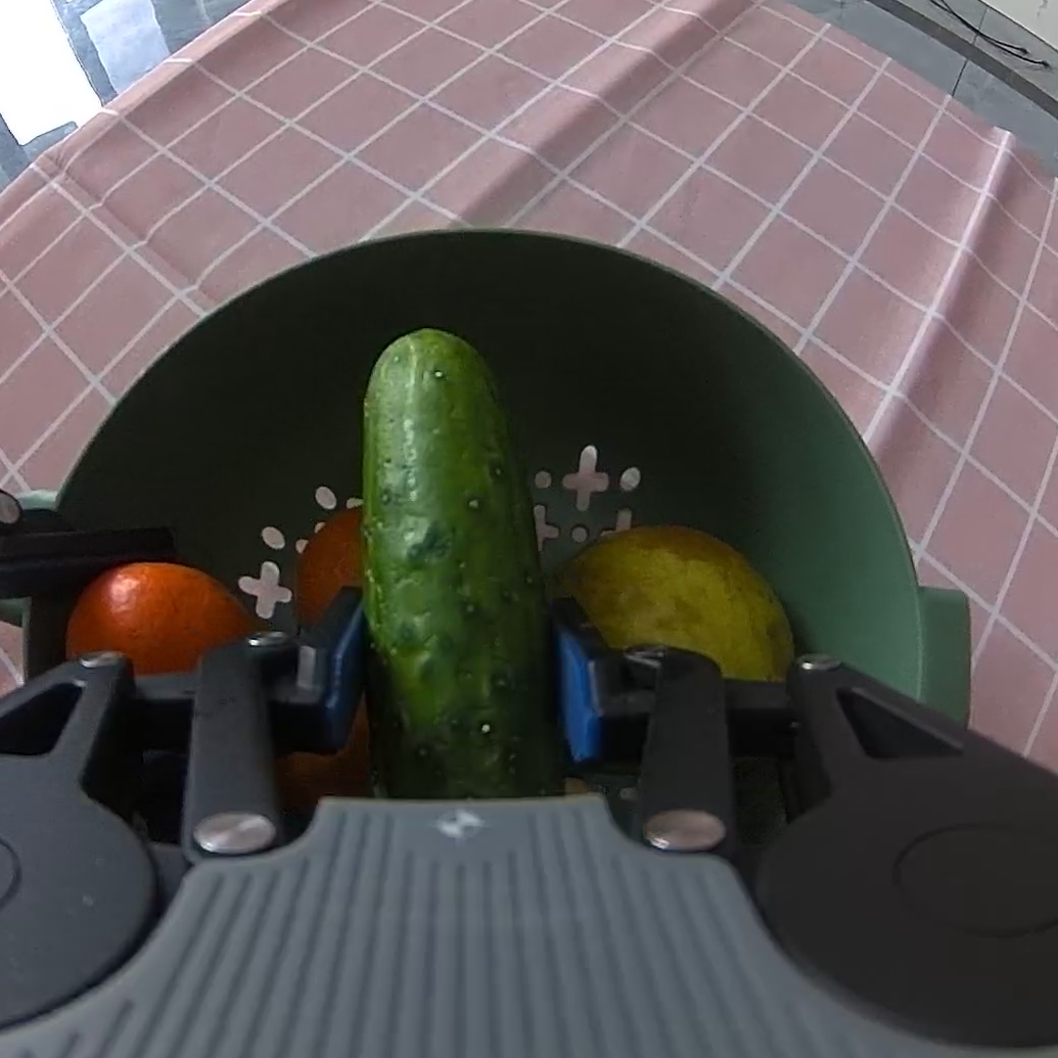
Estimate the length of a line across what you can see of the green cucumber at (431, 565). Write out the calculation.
Physical size ≈ 3.2 cm
Edge pixels: (363, 570), (540, 558)
Apparent size = √((540 − 363)² + (570 − 558)²) = 177 px
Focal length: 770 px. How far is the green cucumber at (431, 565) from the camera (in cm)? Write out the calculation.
Distance from the camera = focal length × physical size ÷ apparent size = 770 × 3.2 ÷ 177 = 13.9 cm
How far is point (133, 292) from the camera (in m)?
0.29
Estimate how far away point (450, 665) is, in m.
0.12
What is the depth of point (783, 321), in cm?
26.9
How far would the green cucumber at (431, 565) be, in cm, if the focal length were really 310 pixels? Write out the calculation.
Distance from the camera = focal length × physical size ÷ apparent size = 310 × 3.2 ÷ 177 = 5.6 cm
